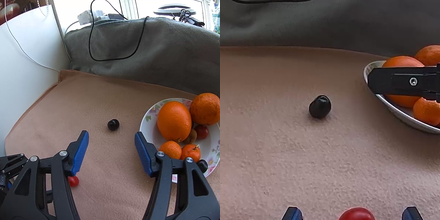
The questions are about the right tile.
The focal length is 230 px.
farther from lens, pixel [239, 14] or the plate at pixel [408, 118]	pixel [239, 14]
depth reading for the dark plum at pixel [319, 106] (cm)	24
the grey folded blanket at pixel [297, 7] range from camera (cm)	32
